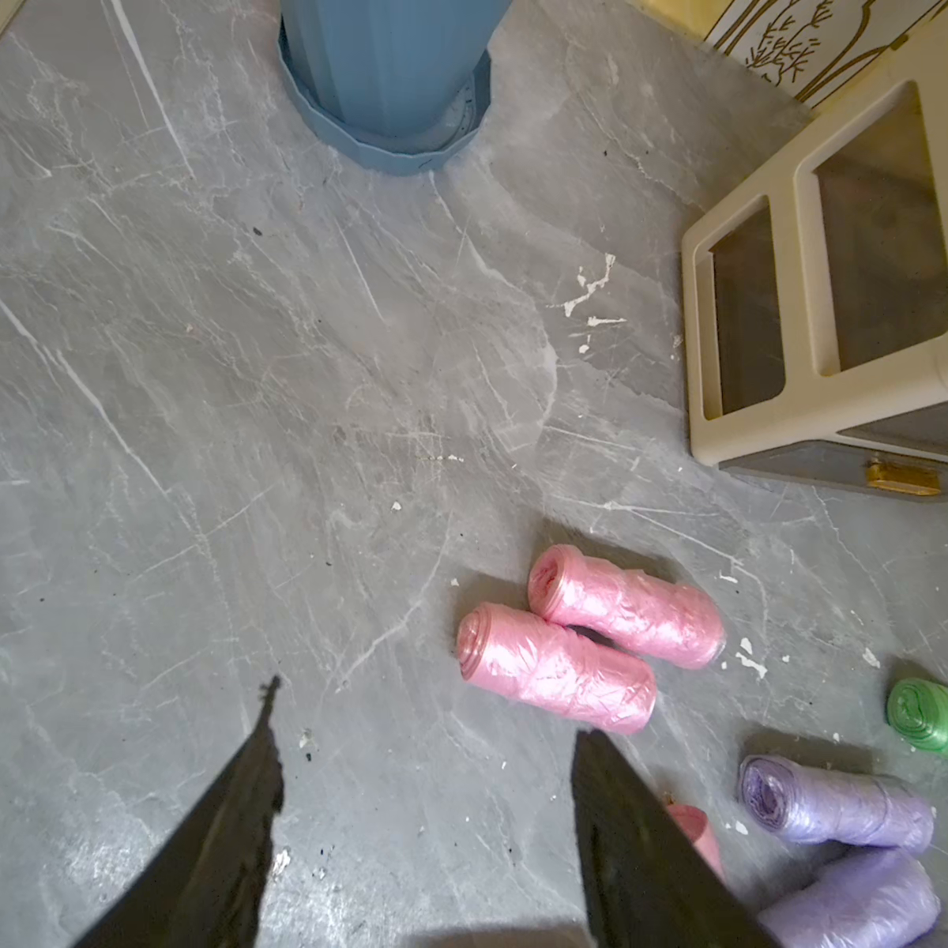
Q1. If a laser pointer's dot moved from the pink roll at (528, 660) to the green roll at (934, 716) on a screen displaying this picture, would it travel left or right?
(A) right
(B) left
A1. (A)

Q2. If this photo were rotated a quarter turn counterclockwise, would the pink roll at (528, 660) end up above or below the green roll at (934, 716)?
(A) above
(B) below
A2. (B)

